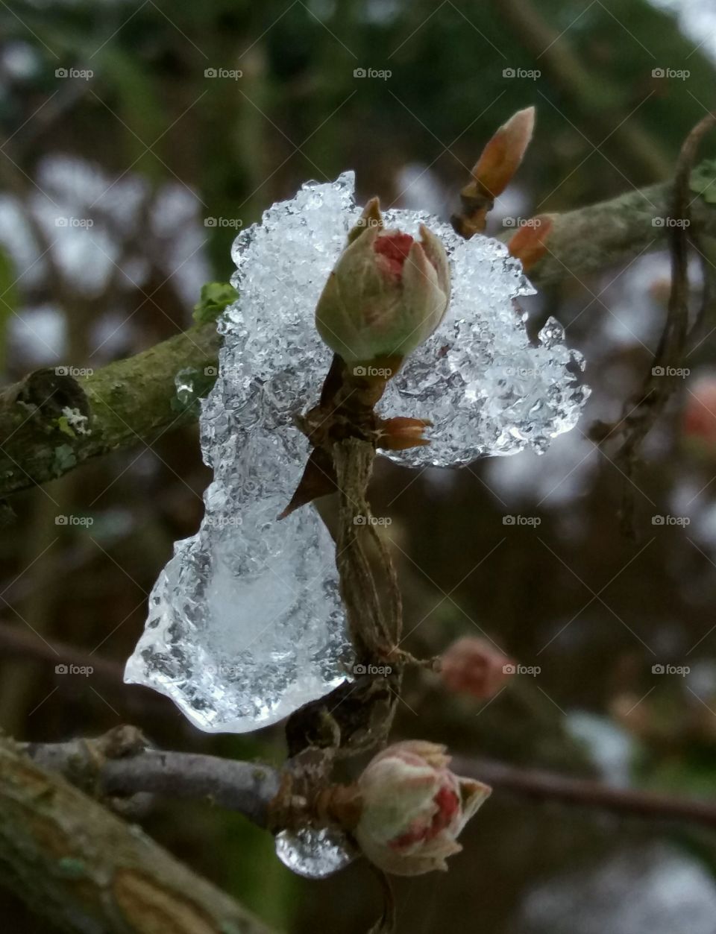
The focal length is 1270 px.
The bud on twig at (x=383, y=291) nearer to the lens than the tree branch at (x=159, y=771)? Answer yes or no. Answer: yes
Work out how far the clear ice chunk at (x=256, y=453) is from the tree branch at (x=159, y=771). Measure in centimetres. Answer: 3.3 centimetres
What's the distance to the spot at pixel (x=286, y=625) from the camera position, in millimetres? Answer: 110 millimetres
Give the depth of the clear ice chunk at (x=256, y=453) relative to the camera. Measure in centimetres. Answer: 10.7 centimetres
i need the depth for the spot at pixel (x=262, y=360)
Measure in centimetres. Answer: 10.4 centimetres
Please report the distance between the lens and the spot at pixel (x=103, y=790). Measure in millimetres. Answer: 119 millimetres
